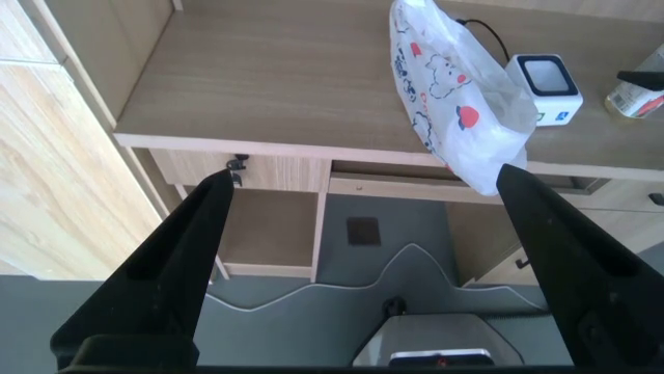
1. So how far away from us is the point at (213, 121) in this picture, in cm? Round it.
51 cm
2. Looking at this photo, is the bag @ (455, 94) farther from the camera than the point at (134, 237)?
no
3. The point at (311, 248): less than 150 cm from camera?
yes
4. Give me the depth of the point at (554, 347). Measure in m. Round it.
1.09 m
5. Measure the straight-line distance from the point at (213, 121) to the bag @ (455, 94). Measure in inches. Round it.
14 in
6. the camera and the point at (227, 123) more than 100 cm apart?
no
